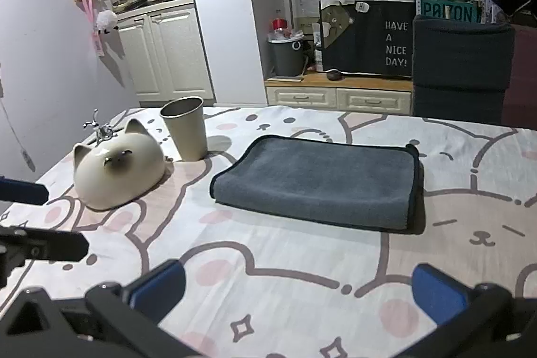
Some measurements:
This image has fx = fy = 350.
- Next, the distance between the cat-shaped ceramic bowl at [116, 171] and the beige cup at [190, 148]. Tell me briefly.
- About 14.7 cm apart.
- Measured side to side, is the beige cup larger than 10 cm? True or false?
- False.
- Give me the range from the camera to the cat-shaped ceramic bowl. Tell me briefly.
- That's 52.3 cm.
